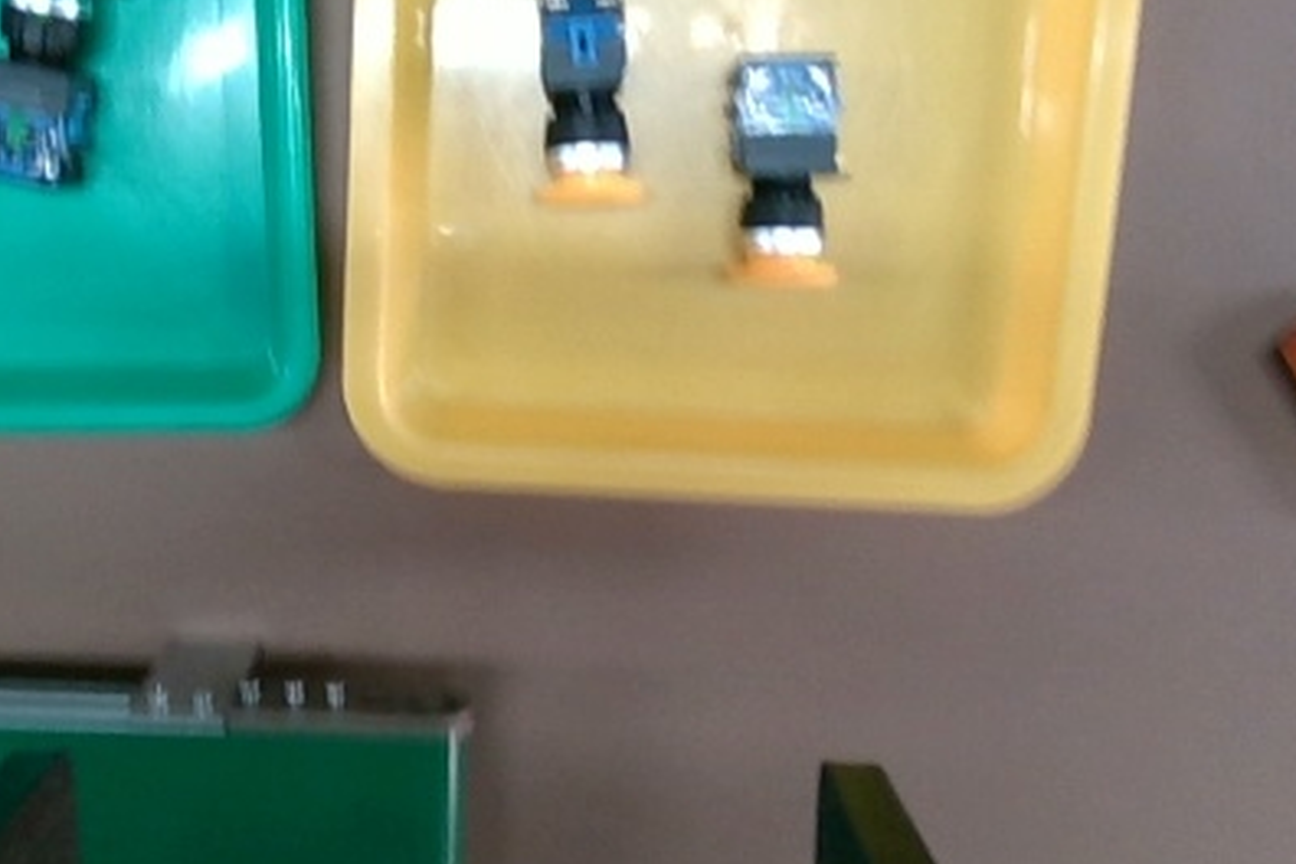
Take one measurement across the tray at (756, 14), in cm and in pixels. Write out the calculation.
Real span ≈ 26.4 cm
Endpoints: (357, 0), (1133, 29)
Span in the image = √((1133 − 357)² + (29 − 0)²) = 777 px
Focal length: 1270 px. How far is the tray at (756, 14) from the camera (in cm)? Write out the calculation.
Depth = focal length × real span / span in the image = 1270 × 26.4 / 777 = 43.2 cm
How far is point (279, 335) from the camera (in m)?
0.459
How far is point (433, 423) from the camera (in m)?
0.461
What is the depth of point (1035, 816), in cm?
50.2
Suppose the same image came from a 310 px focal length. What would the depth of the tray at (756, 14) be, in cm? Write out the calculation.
Depth = focal length × real span / span in the image = 310 × 26.4 / 777 = 10.5 cm
